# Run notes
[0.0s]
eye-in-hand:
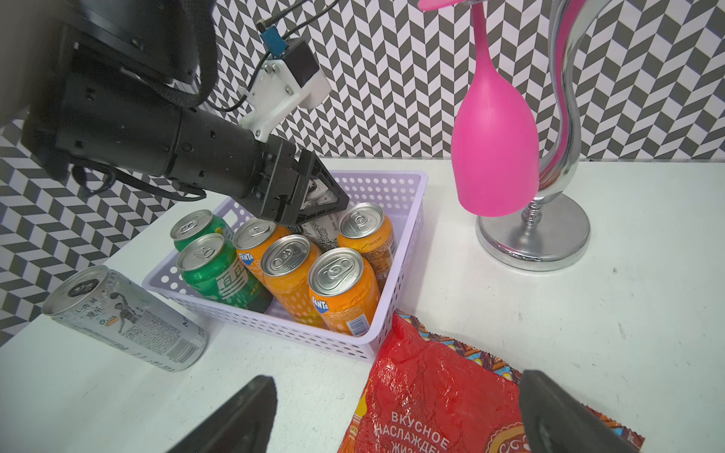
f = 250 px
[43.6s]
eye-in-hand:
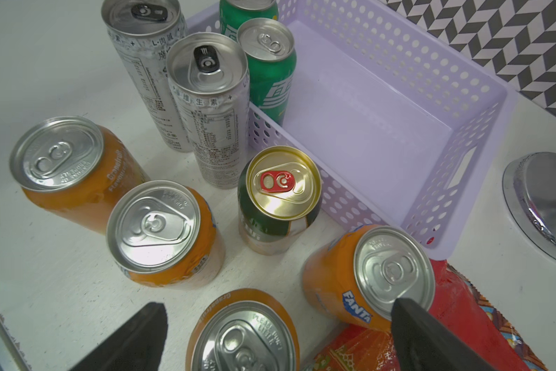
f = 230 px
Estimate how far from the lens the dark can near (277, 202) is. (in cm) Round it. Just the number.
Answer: 16
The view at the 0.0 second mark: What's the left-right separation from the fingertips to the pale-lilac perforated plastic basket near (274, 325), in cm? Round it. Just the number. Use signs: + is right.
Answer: -12
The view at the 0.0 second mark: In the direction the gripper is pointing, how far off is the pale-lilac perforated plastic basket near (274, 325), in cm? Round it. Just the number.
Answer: 14
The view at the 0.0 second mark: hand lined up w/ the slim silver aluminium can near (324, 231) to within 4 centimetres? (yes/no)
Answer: No
